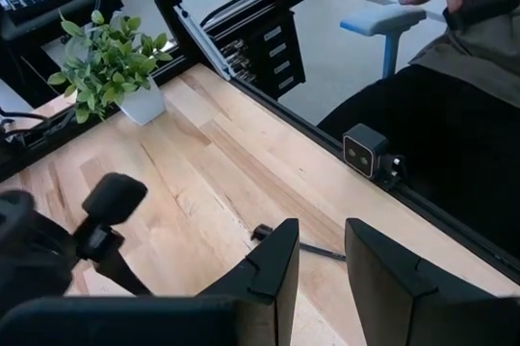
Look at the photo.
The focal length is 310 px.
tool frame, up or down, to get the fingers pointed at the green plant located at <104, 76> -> up
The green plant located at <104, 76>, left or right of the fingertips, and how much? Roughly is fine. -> left 0.27 metres
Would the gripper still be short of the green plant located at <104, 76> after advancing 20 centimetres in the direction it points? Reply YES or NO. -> YES
